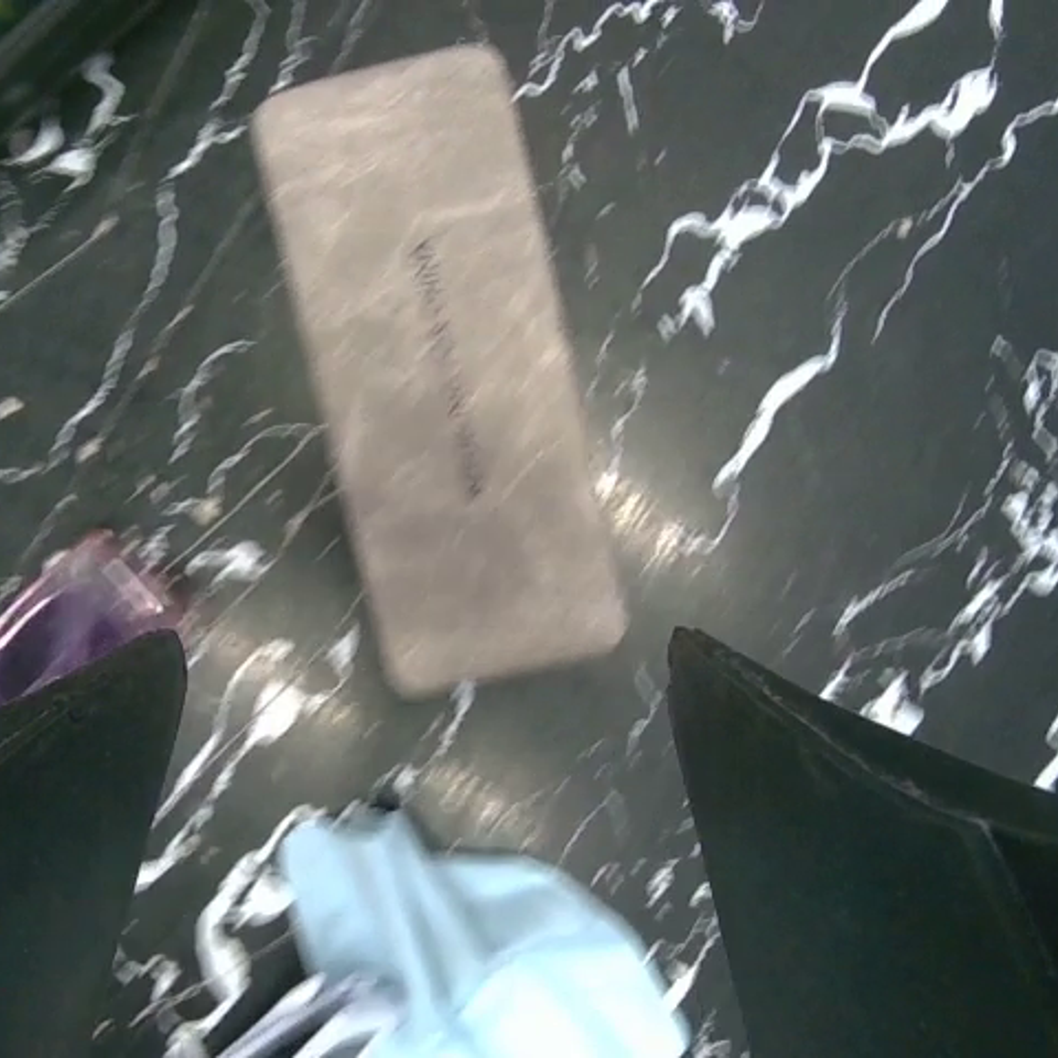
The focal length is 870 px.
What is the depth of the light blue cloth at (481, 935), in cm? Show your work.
Real size ≈ 10.8 cm
Edge pixels: (296, 935), (633, 935)
Apparent size = 633 - 296 = 337 px
Depth = focal length × real size / apparent size = 870 × 10.8 / 337 = 27.9 cm
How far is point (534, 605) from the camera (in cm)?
22.9
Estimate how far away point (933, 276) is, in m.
0.253
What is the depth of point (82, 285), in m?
0.253
